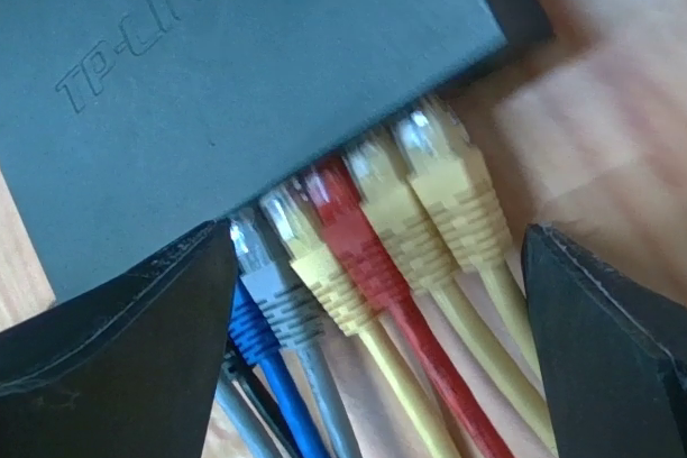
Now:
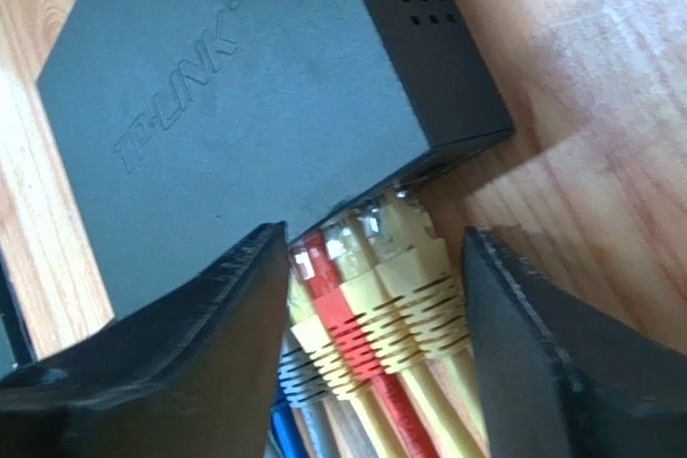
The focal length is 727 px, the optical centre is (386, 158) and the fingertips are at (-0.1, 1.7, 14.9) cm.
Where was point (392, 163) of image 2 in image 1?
[453, 62]
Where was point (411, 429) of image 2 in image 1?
[433, 354]
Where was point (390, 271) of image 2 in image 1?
[427, 182]
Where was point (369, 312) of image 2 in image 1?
[398, 231]
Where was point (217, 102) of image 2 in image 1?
[217, 17]
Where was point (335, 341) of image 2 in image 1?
[347, 271]
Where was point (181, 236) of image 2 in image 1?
[158, 169]
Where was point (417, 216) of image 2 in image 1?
[454, 126]
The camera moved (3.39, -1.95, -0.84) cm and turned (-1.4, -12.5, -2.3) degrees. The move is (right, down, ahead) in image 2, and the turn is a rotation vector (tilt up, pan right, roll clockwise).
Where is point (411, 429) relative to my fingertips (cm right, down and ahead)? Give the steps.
Match in image 1: (433, 354)
Lens distortion: small
Corrected for the turn = (433, 354) rotated by (1.4, 12.5, 2.3) degrees = (588, 347)
Shift in x = 588 - 411 = 177 px
Pixels from centre = 588 - 386 = 202 px
Depth = (focal length * move right - pixels from centre * move ahead) / shift = (727 * 3.39 - 202 * (-0.84)) / 177 = (2464.53 - (-169.68)) / 177 = 2634.21 / 177 = 14.9 cm
Right of the camera = (x - centre x) * depth / focal length = (411 - 386) * 14.9 / 727 = 0.5 cm
Down from the camera = (y - centre y) * depth / focal length = (429 - 158) * 14.9 / 727 = 5.6 cm
Offset = (right, down, depth) - fingertips = (0.5, 5.6, 14.9) - (-0.1, 1.7, 14.9) = (0.6, 3.9, 0.0) cm
If I closed now, would that point be between the fingertips? no
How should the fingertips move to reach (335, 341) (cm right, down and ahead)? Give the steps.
Match in image 1: (347, 271)
Lens distortion: small
Corrected for the turn = (347, 271) rotated by (1.4, 12.5, 2.3) degrees = (502, 256)
Shift in x = 502 - 335 = 167 px
Pixels from centre = 502 - 386 = 116 px
Depth = (focal length * move right - pixels from centre * move ahead) / shift = (727 * 3.39 - 116 * (-0.84)) / 167 = (2464.53 - (-97.44)) / 167 = 2561.97 / 167 = 15.3 cm
Right of the camera = (x - centre x) * depth / focal length = (335 - 386) * 15.3 / 727 = -1.1 cm
Down from the camera = (y - centre y) * depth / focal length = (341 - 158) * 15.3 / 727 = 3.9 cm
Offset = (right, down, depth) - fingertips = (-1.1, 3.9, 15.3) - (-0.1, 1.7, 14.9) = (-1.0, 2.2, 0.4) cm
If I closed now, would that point be between the fingertips? maybe
